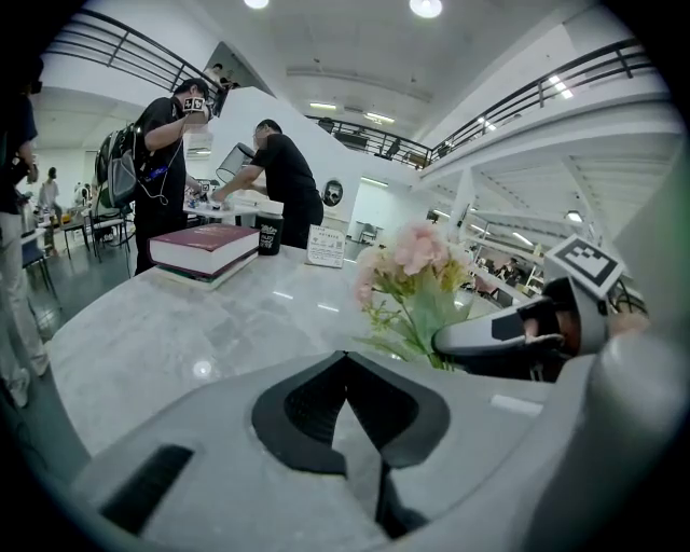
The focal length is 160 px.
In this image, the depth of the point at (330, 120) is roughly 398.8 cm.
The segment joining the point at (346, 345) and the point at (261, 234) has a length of 37.0 cm.
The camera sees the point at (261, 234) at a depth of 41.6 cm.
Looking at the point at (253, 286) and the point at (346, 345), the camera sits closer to the point at (346, 345).
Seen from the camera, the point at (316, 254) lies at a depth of 47.3 cm.
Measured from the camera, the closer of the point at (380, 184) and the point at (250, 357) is the point at (250, 357).
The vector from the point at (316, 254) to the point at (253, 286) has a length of 21.9 cm.
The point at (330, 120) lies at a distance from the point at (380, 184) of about 274.3 cm.
